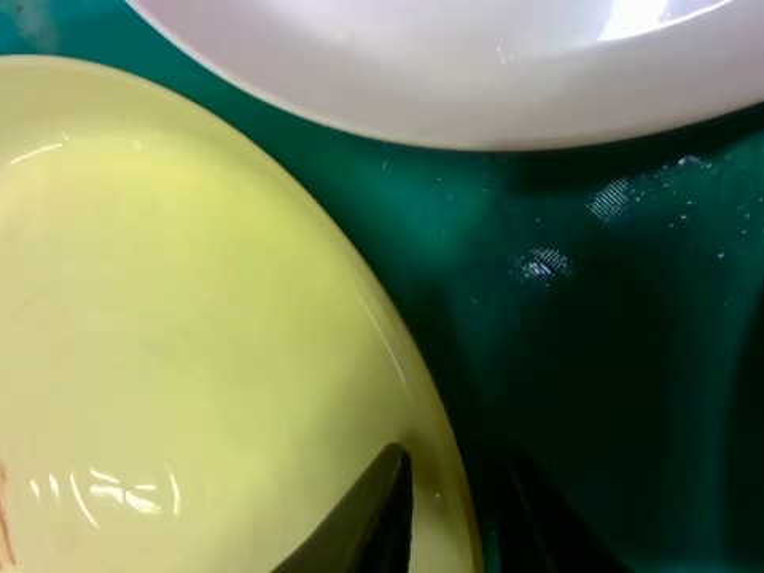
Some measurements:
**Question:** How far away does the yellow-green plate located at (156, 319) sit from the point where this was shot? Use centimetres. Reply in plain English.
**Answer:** The distance from the camera to the yellow-green plate located at (156, 319) is 11.5 centimetres.

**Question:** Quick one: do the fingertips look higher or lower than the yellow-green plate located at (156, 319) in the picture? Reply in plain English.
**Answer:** In the picture, the fingertips appear lower than the yellow-green plate located at (156, 319).

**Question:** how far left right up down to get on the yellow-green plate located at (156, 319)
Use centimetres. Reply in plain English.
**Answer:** The end effector points straight at the yellow-green plate located at (156, 319) after shifting 6.6 centimetres left and 1.6 centimetres up.

